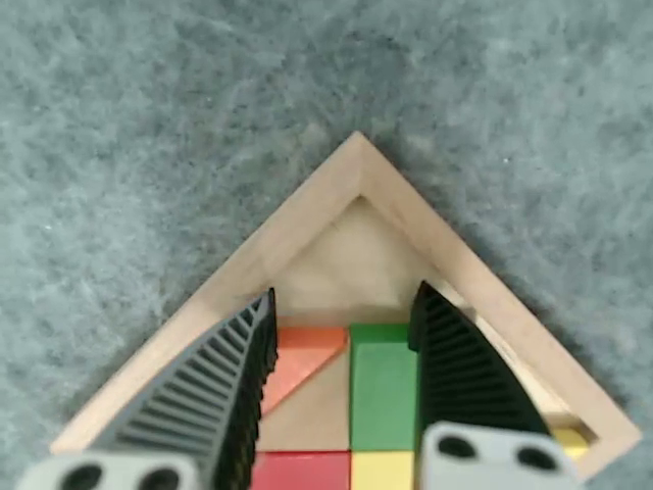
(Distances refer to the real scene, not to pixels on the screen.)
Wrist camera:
1. Measure pixel x=475, y=112 to pixel x=352, y=68, straight line. Tell me briefly.
About 31 mm apart.
2. Estimate the distance that separates pixel x=543, y=361 and pixel x=531, y=51. Tell me briefly.
77 mm
3. Kindly provide the distance between pixel x=231, y=89 and pixel x=156, y=57. Answer in a sentence.
They're about 17 mm apart.
